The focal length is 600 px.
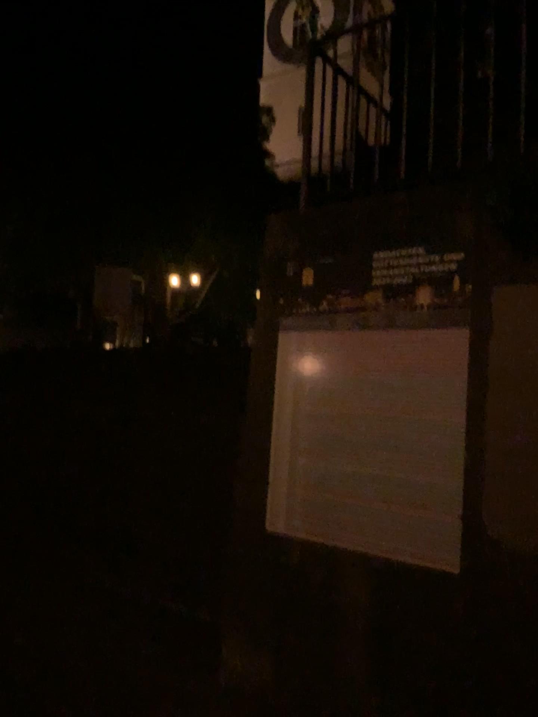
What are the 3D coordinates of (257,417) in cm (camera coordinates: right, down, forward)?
(-5, 32, 291)

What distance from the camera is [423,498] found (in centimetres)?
237

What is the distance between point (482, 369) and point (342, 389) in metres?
0.61

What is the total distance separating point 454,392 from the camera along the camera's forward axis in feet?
7.65

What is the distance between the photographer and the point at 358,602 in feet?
8.14

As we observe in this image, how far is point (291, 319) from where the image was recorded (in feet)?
9.27

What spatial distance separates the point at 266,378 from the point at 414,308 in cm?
81

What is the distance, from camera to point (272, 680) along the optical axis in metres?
2.72

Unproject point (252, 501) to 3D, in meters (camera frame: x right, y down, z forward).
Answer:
(-0.08, 0.72, 2.89)

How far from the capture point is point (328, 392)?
8.77 ft

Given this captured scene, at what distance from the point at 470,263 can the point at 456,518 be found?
38.5 inches

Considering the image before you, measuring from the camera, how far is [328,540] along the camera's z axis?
2611 mm

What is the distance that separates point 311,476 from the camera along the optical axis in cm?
269

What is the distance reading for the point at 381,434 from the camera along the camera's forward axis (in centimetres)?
250

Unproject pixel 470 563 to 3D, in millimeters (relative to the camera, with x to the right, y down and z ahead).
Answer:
(751, 787, 2234)
